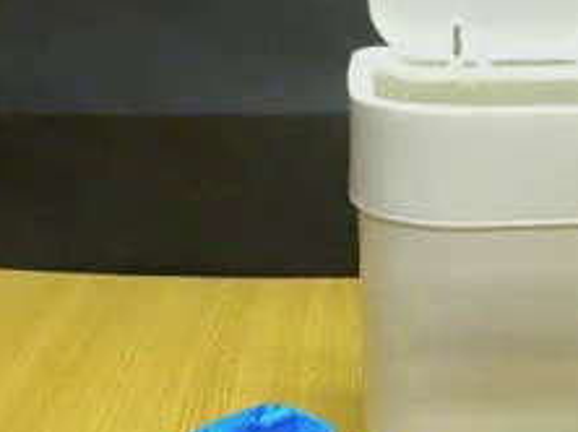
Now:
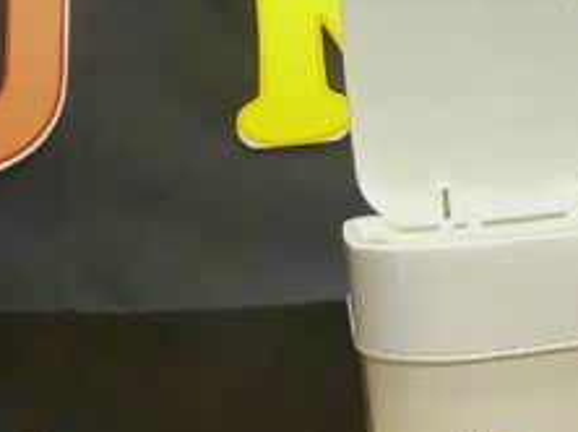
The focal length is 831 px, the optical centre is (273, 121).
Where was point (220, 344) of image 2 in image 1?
[229, 154]
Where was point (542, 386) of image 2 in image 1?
[525, 259]
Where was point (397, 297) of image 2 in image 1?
[393, 157]
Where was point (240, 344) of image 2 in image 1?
[253, 150]
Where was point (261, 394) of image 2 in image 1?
[271, 201]
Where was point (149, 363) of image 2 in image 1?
[160, 169]
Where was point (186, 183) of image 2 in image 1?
out of view
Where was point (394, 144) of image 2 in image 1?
out of view
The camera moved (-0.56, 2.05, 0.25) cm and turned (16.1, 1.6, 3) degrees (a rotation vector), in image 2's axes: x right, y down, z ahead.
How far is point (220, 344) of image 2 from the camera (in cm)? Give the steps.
Same point in image 1: (229, 154)
Lens distortion: too large to triangulate
Depth by eye ≈ 71.9 cm
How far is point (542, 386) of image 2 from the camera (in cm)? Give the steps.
Same point in image 1: (525, 259)
Lens distortion: too large to triangulate
Depth by eye ≈ 24.0 cm
